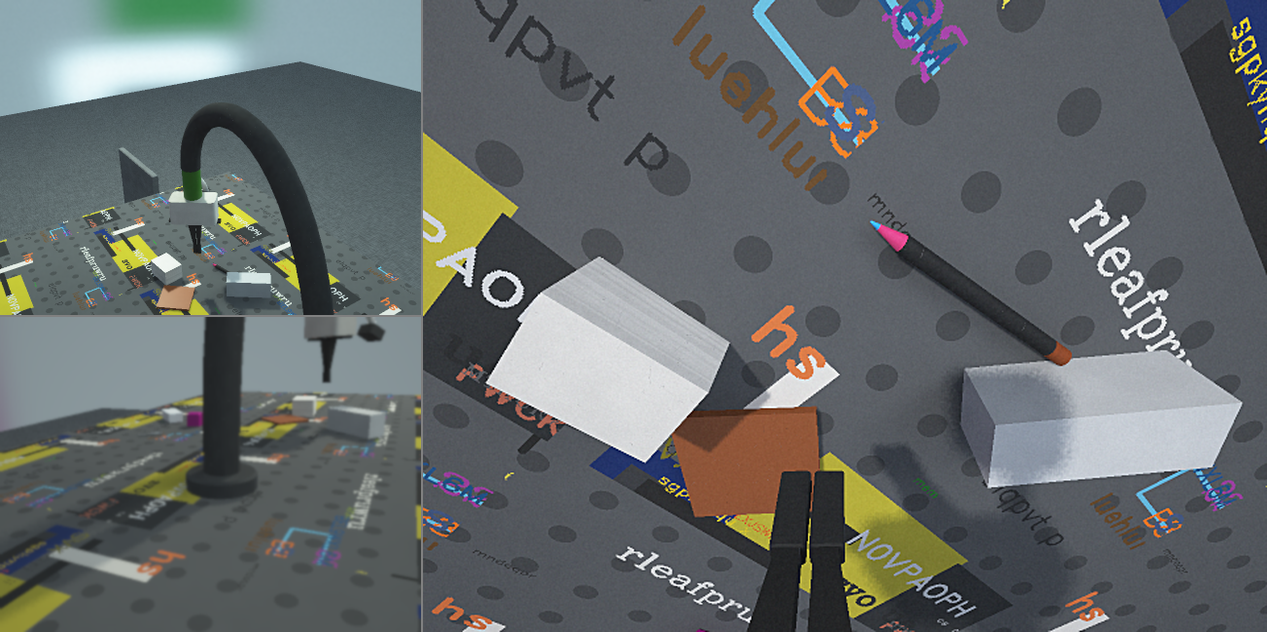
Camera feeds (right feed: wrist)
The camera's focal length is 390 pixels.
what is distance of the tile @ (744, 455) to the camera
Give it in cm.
21.8 centimeters
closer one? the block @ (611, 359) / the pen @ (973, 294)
the block
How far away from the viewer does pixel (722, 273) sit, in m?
0.175 meters
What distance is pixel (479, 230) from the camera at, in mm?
162 millimeters
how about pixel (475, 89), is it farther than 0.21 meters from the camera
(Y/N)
N
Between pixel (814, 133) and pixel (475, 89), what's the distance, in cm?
12.0 centimeters
